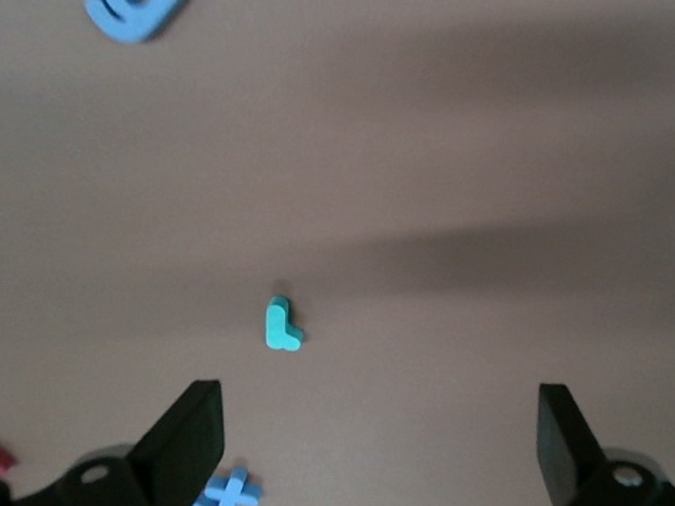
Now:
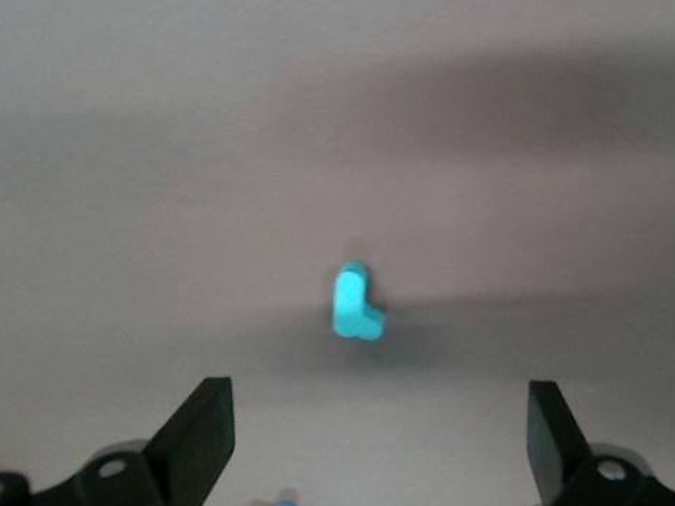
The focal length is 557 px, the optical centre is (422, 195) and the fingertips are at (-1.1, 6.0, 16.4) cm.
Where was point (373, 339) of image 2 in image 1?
[295, 350]
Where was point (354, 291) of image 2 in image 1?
[280, 317]
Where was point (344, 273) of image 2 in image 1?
[272, 305]
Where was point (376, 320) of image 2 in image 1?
[296, 337]
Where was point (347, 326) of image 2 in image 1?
[275, 340]
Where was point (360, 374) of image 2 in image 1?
[287, 373]
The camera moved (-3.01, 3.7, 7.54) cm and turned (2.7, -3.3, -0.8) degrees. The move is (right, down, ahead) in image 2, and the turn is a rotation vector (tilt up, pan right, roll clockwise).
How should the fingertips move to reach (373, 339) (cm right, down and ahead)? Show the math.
Match in image 1: (295, 350)
Lens distortion: small
With the camera's turn undone = (295, 350) rotated by (-2.7, 3.3, 0.8) degrees = (324, 375)
Parallax in x = 324 - 373 = -49 px
Pixels from centre = 324 - 422 = -98 px
Depth = (focal length × move right - pixels from centre × move ahead) / parallax = (557 × (-3.01) - (-98) × 7.54) / (-49) = (-1676.57 - (-738.92)) / (-49) = -937.65 / (-49) = 19.1 cm
Right of the camera = (x - centre x) × depth / focal length = (373 - 422) × 19.1 / 557 = -1.7 cm
Down from the camera = (y - centre y) × depth / focal length = (339 - 195) × 19.1 / 557 = 4.9 cm
Offset = (right, down, depth) - fingertips = (-1.7, 4.9, 19.1) - (-1.1, 6.0, 16.4) = (-0.6, -1.1, 2.7) cm
Would closing now pinch that exact spot? no
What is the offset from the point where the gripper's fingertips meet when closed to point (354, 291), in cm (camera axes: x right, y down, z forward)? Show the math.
Match in image 1: (280, 317)
Lens distortion: small
With the camera's turn undone = (280, 317) rotated by (-2.7, 3.3, 0.8) degrees = (310, 341)
Parallax in y = 341 - 291 = 50 px
Pixels from centre = 341 - 195 = 146 px
Depth = (focal length × move down - pixels from centre × move ahead) / parallax = (557 × 3.7 - 146 × 7.54) / 50 = (2060.9 - 1100.84) / 50 = 960.06 / 50 = 19.2 cm
Right of the camera = (x - centre x) × depth / focal length = (354 - 422) × 19.2 / 557 = -2.3 cm
Down from the camera = (y - centre y) × depth / focal length = (291 - 195) × 19.2 / 557 = 3.3 cm
Offset = (right, down, depth) - fingertips = (-2.3, 3.3, 19.2) - (-1.1, 6.0, 16.4) = (-1.2, -2.7, 2.8) cm
Would closing now pinch that exact spot? no
